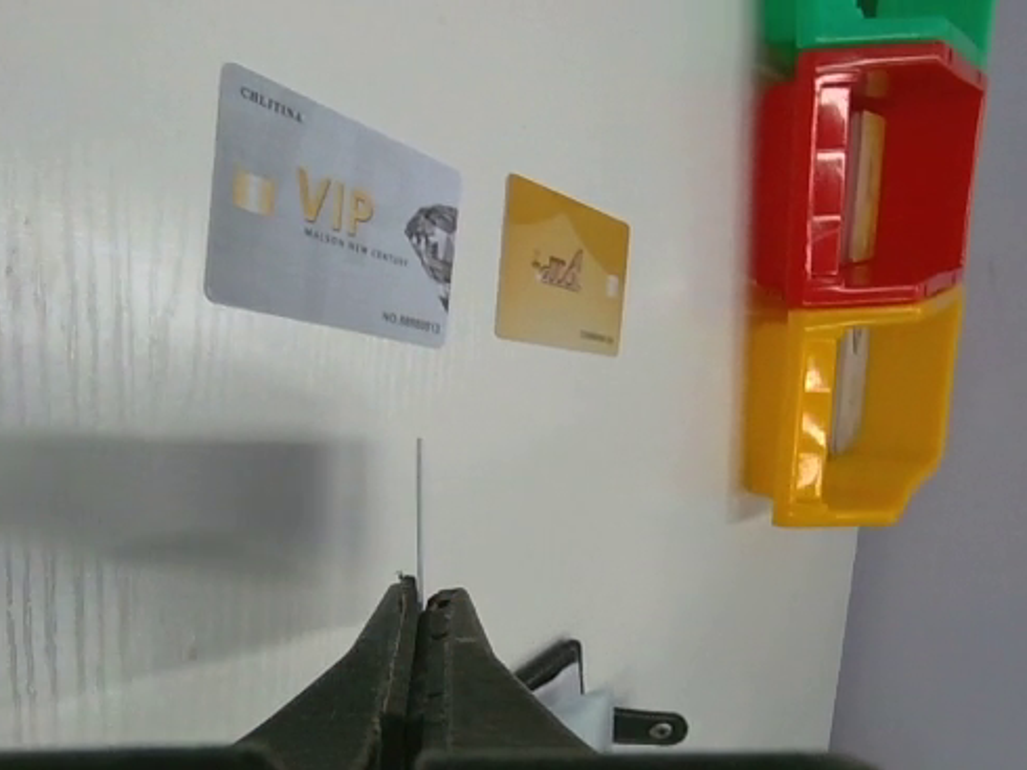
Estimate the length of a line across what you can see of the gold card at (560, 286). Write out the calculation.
True span ≈ 5.3 cm
Opposite edges: (556, 347), (568, 199)
Span in pixels = √((568 - 556)² + (347 - 199)²) = 148 px
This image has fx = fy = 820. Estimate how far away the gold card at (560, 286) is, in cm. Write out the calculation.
Distance = focal length × true span / span in pixels = 820 × 5.3 / 148 = 29.4 cm
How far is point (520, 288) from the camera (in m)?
0.282
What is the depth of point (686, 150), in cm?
36.6
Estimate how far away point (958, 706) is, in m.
0.719
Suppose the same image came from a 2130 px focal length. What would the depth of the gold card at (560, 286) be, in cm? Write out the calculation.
Distance = focal length × true span / span in pixels = 2130 × 5.3 / 148 = 76.3 cm
